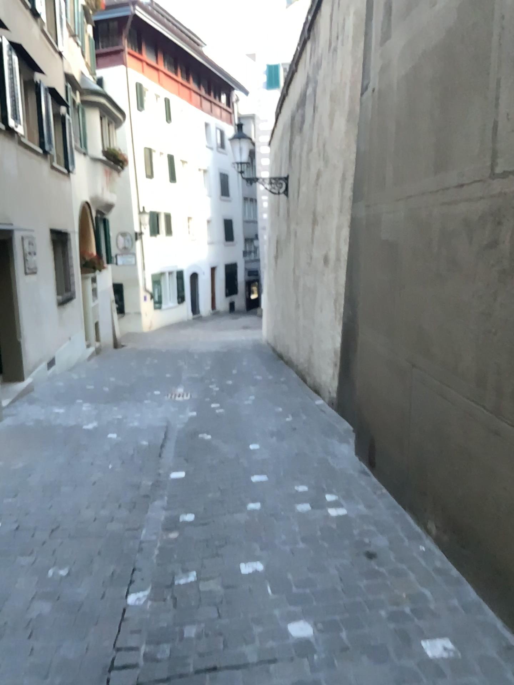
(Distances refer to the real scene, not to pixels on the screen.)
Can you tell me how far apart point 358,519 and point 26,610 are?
5.65 feet

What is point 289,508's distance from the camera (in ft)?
11.1

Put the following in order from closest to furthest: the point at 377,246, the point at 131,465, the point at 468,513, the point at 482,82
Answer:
the point at 482,82
the point at 468,513
the point at 377,246
the point at 131,465

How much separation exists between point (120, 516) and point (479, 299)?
2.32 m

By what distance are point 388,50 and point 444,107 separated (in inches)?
44.5

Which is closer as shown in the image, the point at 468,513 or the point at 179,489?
the point at 468,513

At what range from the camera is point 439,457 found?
109 inches

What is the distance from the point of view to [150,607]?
2385 millimetres

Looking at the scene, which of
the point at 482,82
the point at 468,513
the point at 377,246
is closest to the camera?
the point at 482,82

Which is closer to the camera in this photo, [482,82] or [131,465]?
[482,82]

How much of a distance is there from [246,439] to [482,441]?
2.77 meters

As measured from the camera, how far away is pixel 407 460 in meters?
3.24

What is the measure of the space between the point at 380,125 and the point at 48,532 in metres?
3.12

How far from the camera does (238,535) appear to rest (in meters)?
3.06

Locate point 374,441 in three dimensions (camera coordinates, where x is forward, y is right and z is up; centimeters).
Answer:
(391, 81, -72)

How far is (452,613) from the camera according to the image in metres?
2.21

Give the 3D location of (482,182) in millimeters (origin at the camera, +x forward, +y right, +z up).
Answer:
(2273, 892, 604)

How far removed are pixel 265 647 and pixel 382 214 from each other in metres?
2.54

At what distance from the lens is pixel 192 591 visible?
249 centimetres

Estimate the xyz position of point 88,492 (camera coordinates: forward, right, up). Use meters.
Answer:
(3.74, -1.09, -1.02)

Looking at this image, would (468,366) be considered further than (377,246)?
No

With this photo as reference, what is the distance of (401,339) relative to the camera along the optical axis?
330cm

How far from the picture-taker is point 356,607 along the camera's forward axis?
2277mm
